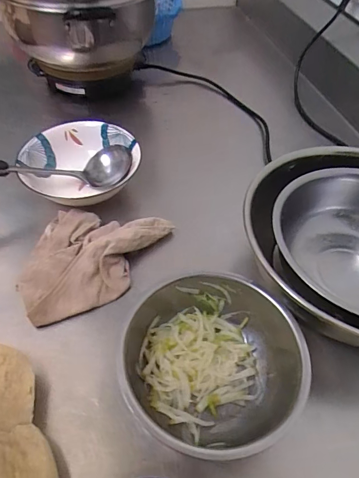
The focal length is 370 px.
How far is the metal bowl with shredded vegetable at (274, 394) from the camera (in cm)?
42.2
